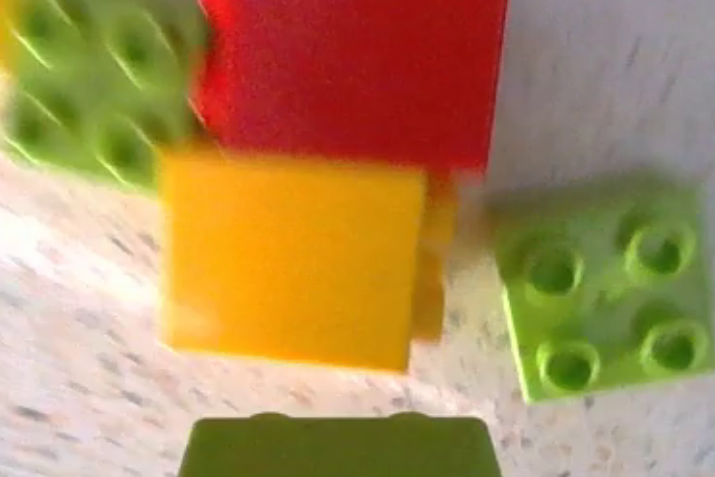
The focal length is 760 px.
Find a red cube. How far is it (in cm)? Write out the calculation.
Pixel: (358, 43)
Edge pixels: (216, 40), (498, 56)
Size in pixels = sqrt((498 - 216)^2 + (56 - 40)^2) = 282 px
True size: about 3.9 cm
Depth = focal length * true size / size in pixels = 760 * 3.9 / 282 = 10.5 cm
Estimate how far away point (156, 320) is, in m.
0.15
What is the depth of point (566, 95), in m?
0.13
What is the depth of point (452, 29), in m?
0.10
